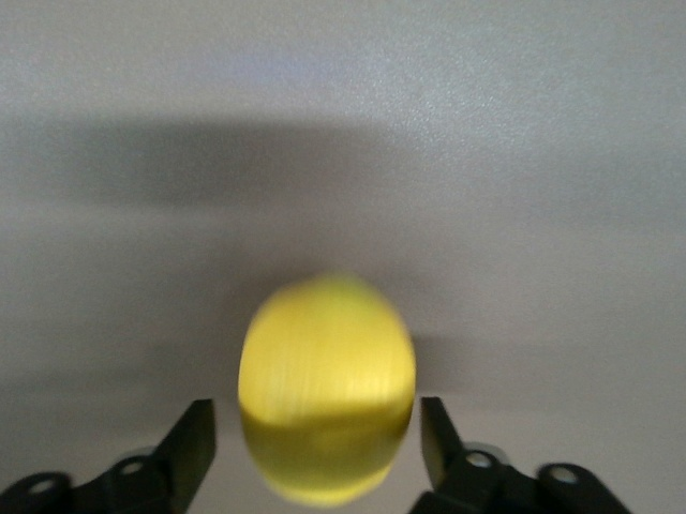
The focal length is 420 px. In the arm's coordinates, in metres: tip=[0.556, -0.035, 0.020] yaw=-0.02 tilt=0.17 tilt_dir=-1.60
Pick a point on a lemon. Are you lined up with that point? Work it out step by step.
Lemon: at (327, 402)
Spot straight below the gripper: (318, 409)
Offset right in the image ≈ 0.005 m
Offset up in the image ≈ 0.027 m
Image right, in the arm's axes = (cos(yaw), sin(yaw)) = (cos(-0.02), sin(-0.02)) = (1.000, -0.020)
Image up, in the arm's axes = (-sin(yaw), cos(yaw)) = (0.020, 1.000)
Move = offset right · image right + offset up · image up = 0.005 · (1.000, -0.020) + 0.027 · (0.020, 1.000) = (0.006, 0.027) m
New position = tip + move = (0.556, -0.035) + (0.006, 0.027) = (0.562, -0.008) m
Distance to move = √(0.006² + 0.027²) = 0.028 m
Lined up (within 0.02 m)? 0.028 ≥ 0.02, so no
